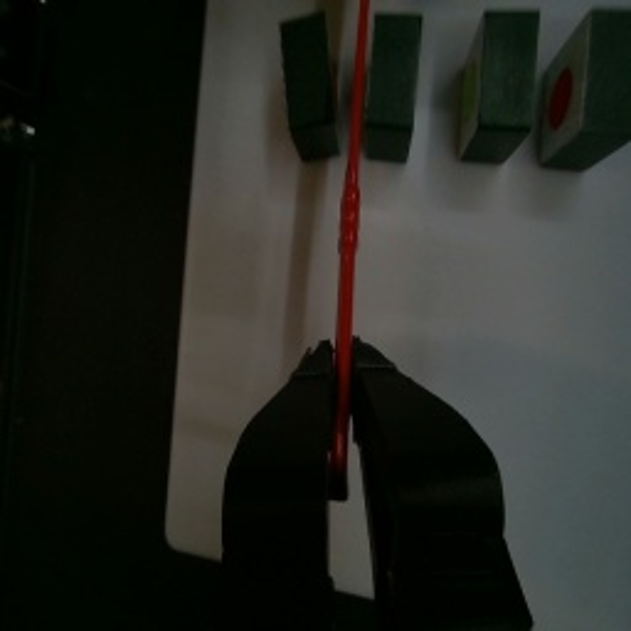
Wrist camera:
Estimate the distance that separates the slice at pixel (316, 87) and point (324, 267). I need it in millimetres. Around 69 mm
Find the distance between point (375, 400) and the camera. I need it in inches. Around 3.8 in
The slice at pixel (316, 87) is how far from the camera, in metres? Around 0.178 m
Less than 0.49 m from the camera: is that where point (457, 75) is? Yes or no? Yes
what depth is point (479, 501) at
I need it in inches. Around 2.8 in
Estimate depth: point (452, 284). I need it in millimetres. Around 205 mm
